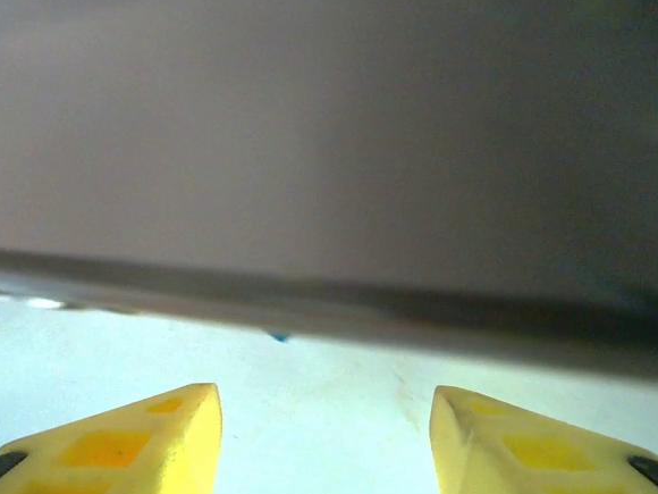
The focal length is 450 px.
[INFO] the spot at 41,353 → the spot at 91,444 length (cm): 11.0
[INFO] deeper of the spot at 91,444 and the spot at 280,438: spot at 280,438
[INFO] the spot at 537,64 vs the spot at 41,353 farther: spot at 41,353
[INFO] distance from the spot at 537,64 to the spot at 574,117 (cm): 1.3
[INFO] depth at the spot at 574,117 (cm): 8.6
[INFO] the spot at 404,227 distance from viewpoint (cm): 9.9
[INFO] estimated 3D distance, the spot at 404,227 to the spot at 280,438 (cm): 6.7
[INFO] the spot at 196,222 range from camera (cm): 12.0
